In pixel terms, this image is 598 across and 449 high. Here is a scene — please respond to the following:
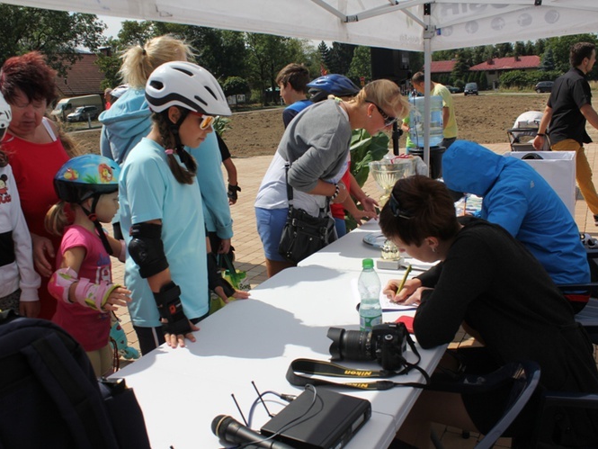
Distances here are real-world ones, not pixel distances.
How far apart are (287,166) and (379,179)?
626mm

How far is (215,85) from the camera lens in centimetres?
205

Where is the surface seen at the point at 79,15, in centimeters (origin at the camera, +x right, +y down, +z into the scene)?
(-1342, -1276, 3148)

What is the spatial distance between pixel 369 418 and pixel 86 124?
3680 centimetres

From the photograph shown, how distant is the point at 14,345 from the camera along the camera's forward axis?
2.79ft

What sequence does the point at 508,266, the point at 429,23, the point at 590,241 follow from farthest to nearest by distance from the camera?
the point at 429,23 → the point at 590,241 → the point at 508,266

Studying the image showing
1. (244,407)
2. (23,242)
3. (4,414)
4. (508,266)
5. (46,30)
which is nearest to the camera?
(4,414)

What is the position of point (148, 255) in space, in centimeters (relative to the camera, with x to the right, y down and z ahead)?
(-54, 11, 187)

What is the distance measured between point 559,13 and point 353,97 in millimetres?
2575

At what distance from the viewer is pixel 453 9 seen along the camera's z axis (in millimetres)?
4871

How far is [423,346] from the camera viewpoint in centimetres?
187

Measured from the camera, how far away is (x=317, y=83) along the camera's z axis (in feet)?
11.0

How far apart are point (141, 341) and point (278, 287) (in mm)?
709

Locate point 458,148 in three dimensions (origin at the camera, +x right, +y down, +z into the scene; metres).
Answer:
(0.84, -0.40, 2.74)

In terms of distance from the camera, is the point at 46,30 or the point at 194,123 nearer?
the point at 194,123

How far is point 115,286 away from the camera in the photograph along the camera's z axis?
196cm

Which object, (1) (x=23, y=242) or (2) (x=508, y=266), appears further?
(1) (x=23, y=242)

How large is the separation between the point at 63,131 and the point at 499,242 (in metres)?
2.29

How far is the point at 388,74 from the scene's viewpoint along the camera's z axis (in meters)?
5.61

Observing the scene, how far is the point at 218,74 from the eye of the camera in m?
57.5

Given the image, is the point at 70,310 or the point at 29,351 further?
the point at 70,310

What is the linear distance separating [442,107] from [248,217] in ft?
10.8

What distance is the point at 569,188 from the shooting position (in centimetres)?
412
